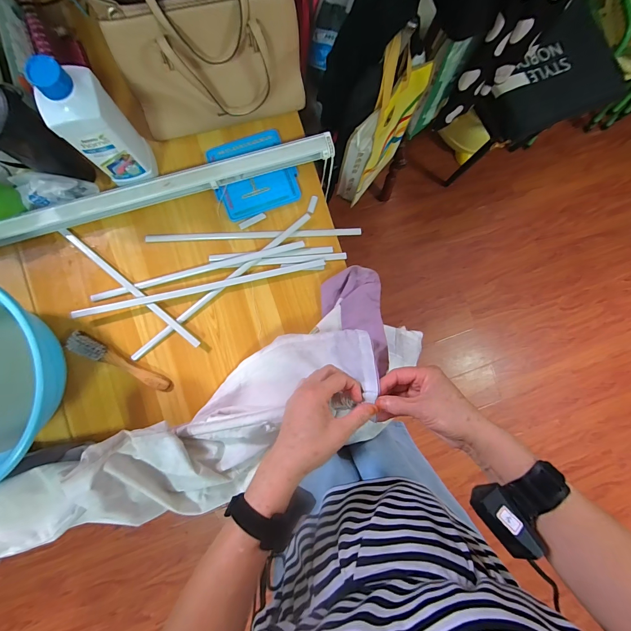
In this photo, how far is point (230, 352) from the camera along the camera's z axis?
24.21 inches

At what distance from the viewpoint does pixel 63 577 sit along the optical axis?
1.167 metres

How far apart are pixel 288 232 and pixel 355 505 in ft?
1.561

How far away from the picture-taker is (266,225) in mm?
632

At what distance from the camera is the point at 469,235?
139.0 cm

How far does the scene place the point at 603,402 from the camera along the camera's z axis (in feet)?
4.595

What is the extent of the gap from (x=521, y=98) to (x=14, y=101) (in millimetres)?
1234

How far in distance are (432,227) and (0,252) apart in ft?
4.386

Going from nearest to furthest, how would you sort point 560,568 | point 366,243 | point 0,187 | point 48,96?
point 560,568 → point 48,96 → point 0,187 → point 366,243

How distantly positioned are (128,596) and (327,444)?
1.466 metres

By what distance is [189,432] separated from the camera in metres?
0.546

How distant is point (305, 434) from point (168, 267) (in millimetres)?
435

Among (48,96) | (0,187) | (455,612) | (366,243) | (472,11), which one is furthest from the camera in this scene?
(366,243)

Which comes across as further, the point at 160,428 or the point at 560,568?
the point at 160,428

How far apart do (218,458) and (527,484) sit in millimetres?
454

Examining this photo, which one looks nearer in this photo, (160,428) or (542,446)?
(160,428)

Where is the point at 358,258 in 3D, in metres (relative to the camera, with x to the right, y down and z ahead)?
(0.177, -0.235, 1.322)

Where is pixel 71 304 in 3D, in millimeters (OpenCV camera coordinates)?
(-459, -21, 604)

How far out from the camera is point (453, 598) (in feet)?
0.855

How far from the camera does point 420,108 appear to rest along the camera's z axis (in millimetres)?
837

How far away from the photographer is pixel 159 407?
601 millimetres

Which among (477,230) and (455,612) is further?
(477,230)

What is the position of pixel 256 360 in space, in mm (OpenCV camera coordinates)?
(-106, 80, 572)
